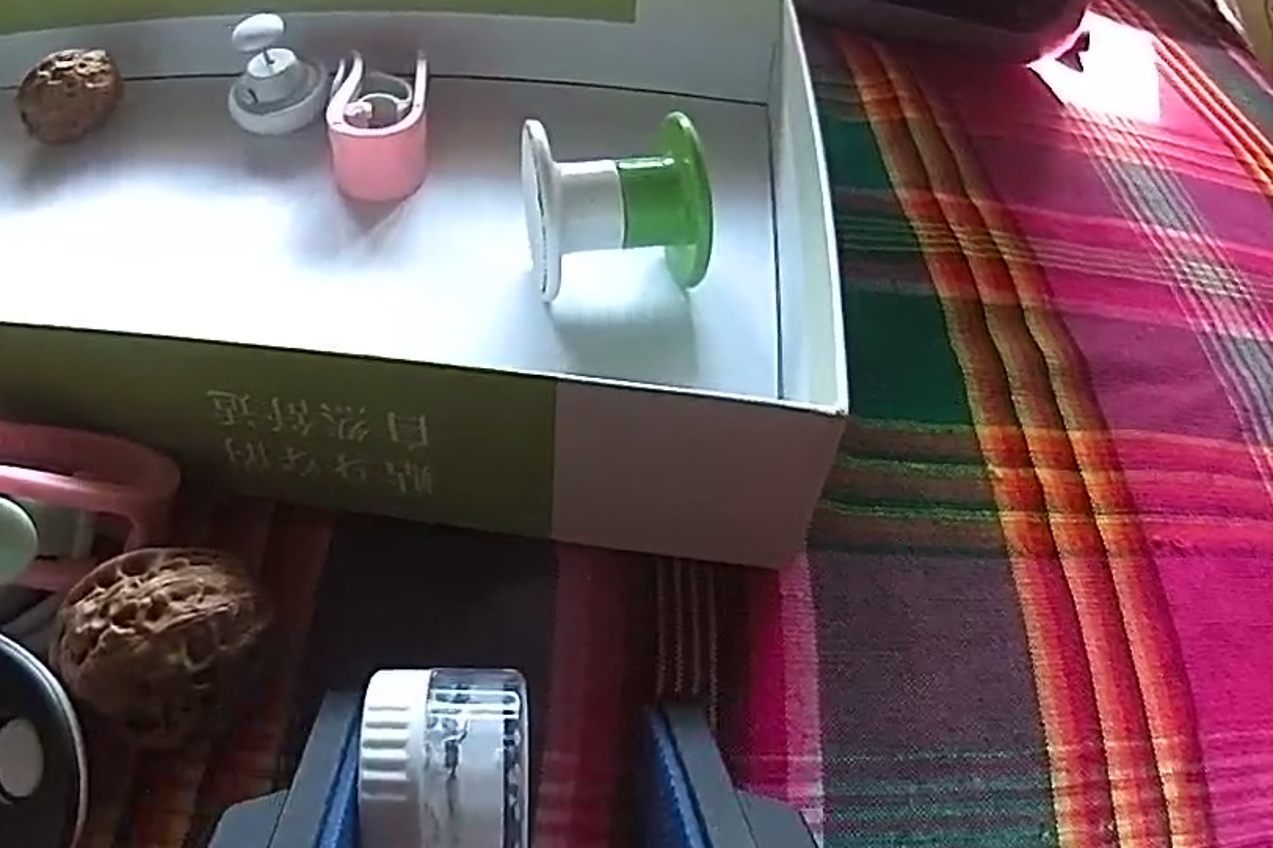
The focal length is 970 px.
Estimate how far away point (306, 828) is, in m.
0.089
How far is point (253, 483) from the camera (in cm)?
15.2
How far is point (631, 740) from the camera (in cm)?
13.0
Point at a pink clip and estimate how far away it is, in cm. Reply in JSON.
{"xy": [7, 510], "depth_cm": 11.8}
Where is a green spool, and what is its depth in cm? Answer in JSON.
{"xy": [618, 204], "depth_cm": 17.2}
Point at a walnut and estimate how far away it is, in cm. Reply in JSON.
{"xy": [163, 627], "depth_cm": 11.3}
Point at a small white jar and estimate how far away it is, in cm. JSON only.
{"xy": [446, 800], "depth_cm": 10.0}
